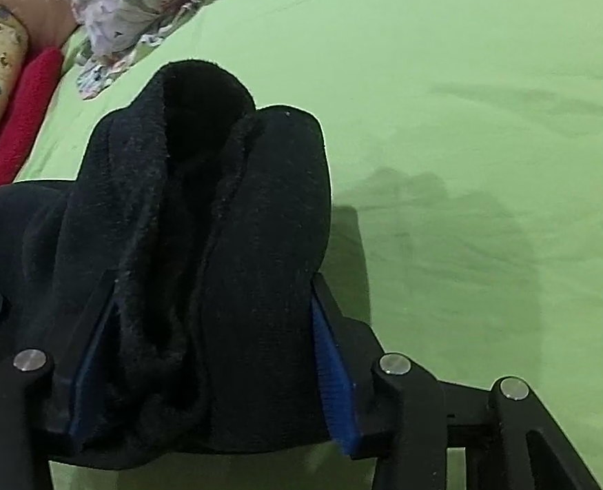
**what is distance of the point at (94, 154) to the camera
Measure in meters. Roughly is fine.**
0.12 meters

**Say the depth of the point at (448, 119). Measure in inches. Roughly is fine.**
7 inches

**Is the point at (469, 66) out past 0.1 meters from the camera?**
Yes

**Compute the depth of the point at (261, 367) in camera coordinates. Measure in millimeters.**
112 millimeters

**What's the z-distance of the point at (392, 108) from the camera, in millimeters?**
204 millimeters

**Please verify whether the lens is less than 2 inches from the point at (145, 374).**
No

